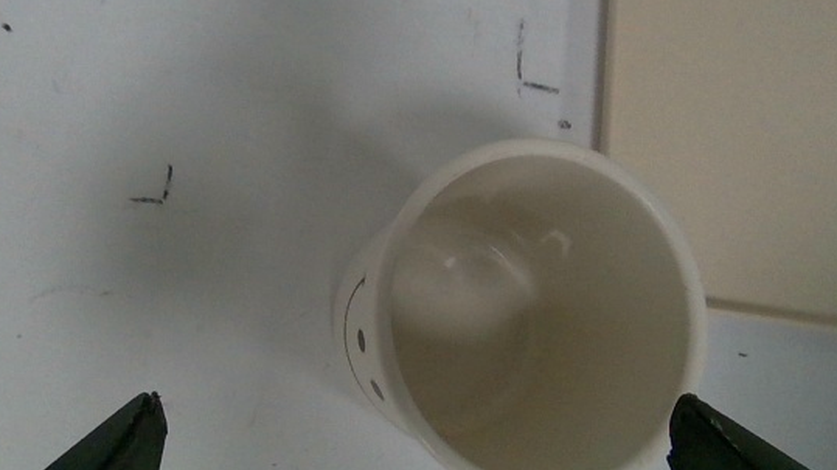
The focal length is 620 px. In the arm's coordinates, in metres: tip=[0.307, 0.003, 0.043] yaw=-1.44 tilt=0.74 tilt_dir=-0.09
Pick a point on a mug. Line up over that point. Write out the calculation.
Mug: at (536, 321)
Spot straight below the gripper: (295, 391)
Gap right in the image ≈ 0.094 m
Gap up in the image ≈ 0.029 m
Image right, in the arm's axes = (cos(yaw), sin(yaw)) = (cos(-1.44), sin(-1.44)) = (0.130, -0.991)
Image up, in the arm's axes = (-sin(yaw), cos(yaw)) = (0.991, 0.130)
Move = gap right × image right + gap up × image up = 0.094 × (0.130, -0.991) + 0.029 × (0.991, 0.130) = (0.041, -0.089) m
Target = tip + move = (0.307, 0.003) + (0.041, -0.089) = (0.348, -0.086) m
Length of the move = √(0.041² + (-0.089)²) = 0.098 m
Lined up already (within 0.02 m)? 0.098 ≥ 0.02, so no
